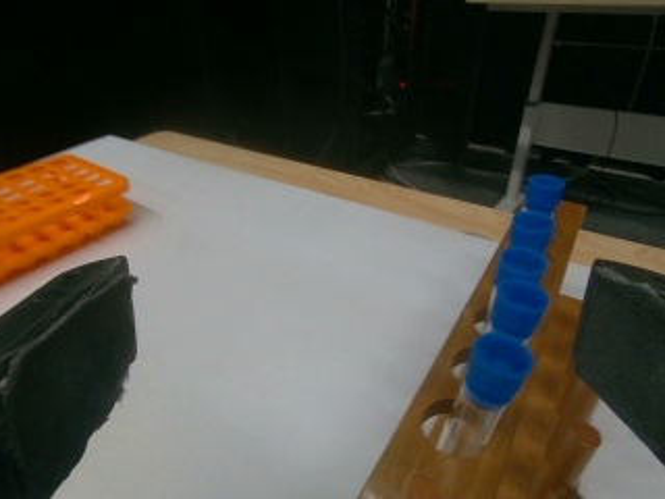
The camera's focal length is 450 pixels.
camera depth of the spot at pixel (221, 223) (millimetres) ... 442
further back: the wooden rack seen at (501, 437) or the spot at pixel (69, 71) ... spot at pixel (69, 71)
the blue cap seen at (501, 369) observed depth (millimetres) ... 130
farther target (the spot at pixel (169, 360), the spot at pixel (163, 115)) ... spot at pixel (163, 115)
